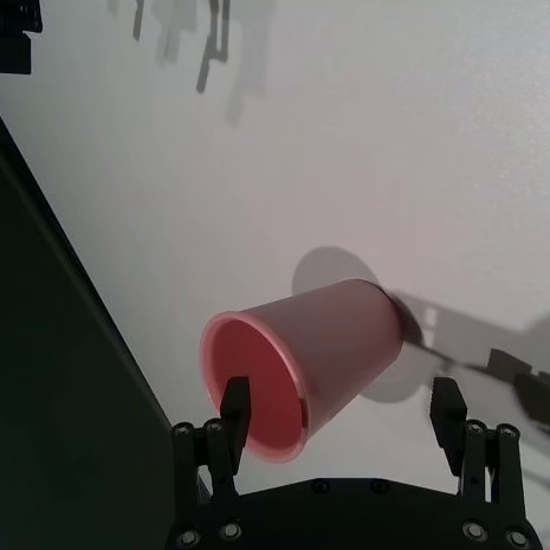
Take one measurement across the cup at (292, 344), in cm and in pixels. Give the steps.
Actual size ≈ 5.5 cm
Endpoints: (256, 307), (347, 402)
Apparent size = √((347 - 256)² + (402 - 307)²) = 132 px
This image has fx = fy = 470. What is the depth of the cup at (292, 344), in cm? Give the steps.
Depth = focal length · actual size / apparent size = 470 · 5.5 / 132 = 19.6 cm
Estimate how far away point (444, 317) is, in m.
0.217
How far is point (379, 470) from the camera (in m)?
0.271
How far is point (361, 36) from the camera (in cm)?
21.1
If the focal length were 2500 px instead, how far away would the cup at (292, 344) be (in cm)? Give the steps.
Depth = focal length · actual size / apparent size = 2500 · 5.5 / 132 = 104.2 cm
